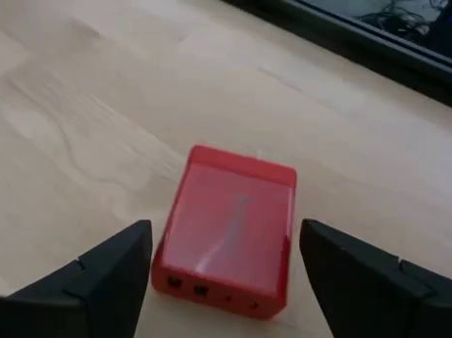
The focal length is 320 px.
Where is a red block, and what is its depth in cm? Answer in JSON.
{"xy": [225, 230], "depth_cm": 10.9}
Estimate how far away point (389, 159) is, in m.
0.175
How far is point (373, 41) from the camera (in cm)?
22.0
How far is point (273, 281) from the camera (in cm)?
10.0
